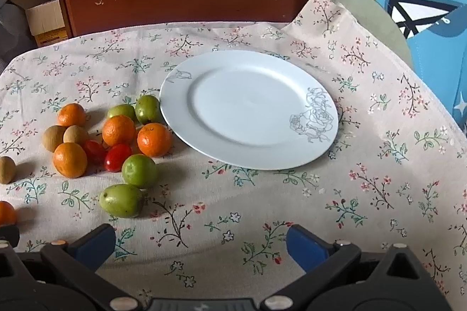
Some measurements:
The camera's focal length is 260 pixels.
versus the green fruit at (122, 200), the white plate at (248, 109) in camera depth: farther
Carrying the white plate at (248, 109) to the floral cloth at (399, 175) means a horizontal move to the right in the frame.
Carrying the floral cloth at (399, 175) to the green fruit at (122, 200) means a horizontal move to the left in the frame.
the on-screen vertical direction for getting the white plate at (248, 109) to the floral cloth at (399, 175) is down
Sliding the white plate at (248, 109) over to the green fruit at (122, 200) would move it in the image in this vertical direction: down.
